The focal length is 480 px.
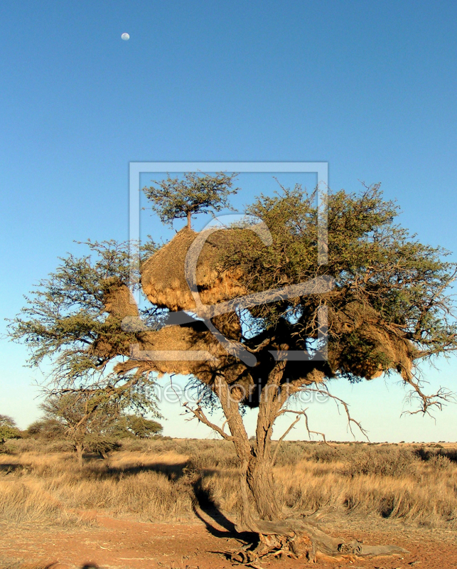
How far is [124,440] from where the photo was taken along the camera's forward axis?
39062mm

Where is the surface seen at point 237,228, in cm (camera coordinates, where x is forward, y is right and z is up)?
(1012, 20, 118)

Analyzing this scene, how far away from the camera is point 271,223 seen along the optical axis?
30.8 feet

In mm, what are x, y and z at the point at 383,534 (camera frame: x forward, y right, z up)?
(9156, 2966, -4782)

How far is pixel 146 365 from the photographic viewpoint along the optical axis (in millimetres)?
10328

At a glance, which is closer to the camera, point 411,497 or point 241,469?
point 241,469

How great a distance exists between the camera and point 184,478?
1407 cm

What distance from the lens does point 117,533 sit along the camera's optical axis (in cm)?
950

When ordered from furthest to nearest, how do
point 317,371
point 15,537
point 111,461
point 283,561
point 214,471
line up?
point 111,461, point 214,471, point 317,371, point 15,537, point 283,561

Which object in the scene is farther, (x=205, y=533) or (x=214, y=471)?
(x=214, y=471)

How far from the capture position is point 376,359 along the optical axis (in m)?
9.05

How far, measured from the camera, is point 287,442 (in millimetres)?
44125

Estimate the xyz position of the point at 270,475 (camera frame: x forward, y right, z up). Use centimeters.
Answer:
(916, 80, -366)

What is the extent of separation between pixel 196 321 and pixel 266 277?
2826 mm

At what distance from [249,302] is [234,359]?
87.0 inches

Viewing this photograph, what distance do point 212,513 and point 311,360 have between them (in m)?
4.70

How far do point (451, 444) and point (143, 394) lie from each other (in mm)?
56817

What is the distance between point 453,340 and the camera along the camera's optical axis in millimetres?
8508

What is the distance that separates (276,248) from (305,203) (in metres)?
1.32

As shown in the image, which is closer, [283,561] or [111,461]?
[283,561]

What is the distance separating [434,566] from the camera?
6953 mm

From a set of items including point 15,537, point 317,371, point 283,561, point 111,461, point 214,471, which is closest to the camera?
point 283,561

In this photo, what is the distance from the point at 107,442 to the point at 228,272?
2187 centimetres
